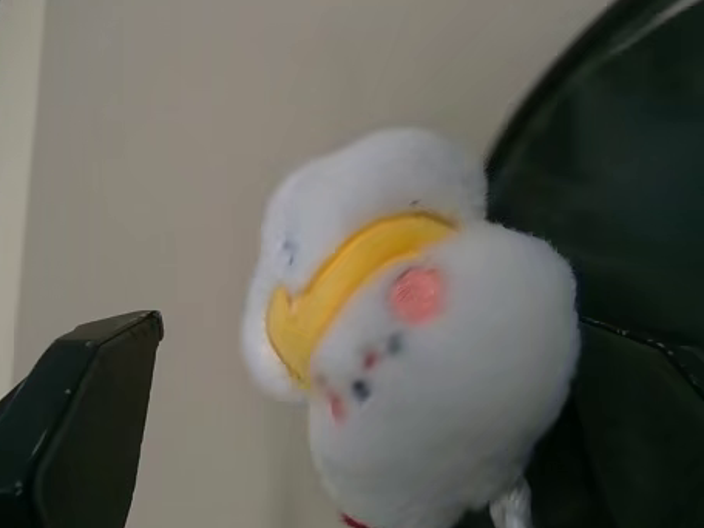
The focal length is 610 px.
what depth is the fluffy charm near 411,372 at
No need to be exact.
8 centimeters

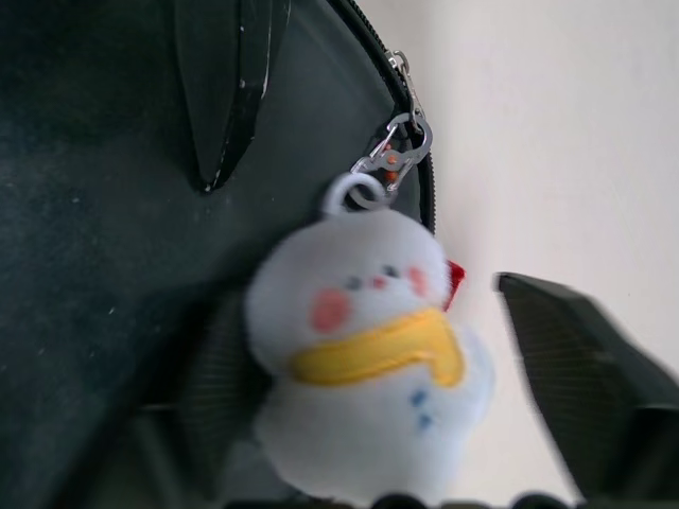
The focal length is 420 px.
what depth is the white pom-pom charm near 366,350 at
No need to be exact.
8 centimeters

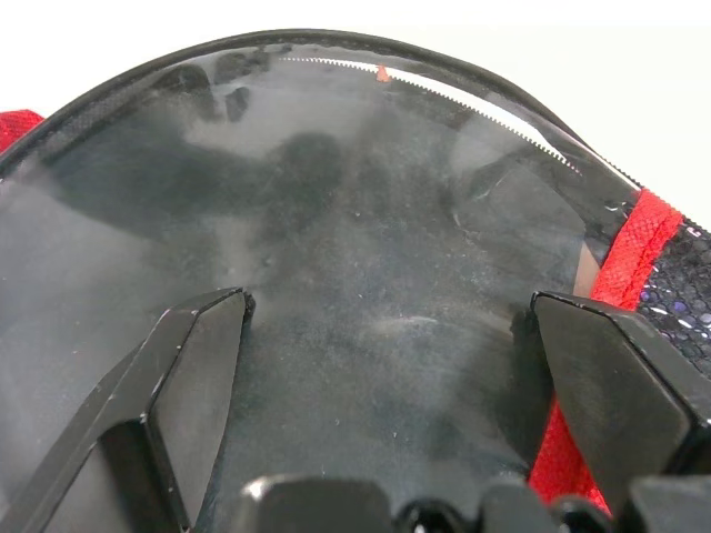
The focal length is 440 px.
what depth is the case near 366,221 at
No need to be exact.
12 centimeters

